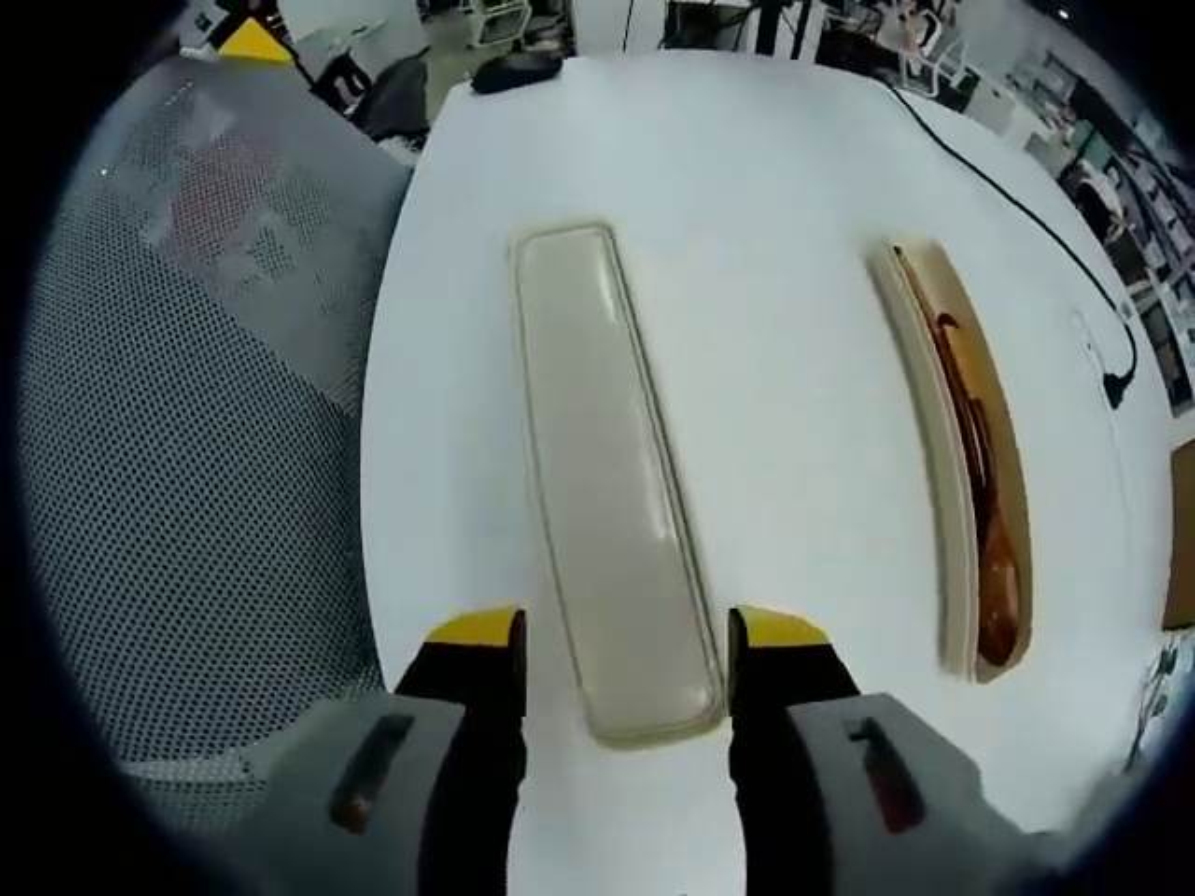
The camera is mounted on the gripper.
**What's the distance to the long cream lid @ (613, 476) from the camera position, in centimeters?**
15.1

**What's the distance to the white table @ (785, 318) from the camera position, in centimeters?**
16.9

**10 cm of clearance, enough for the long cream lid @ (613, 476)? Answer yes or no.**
yes

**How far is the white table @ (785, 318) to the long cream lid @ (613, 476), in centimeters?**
11.0

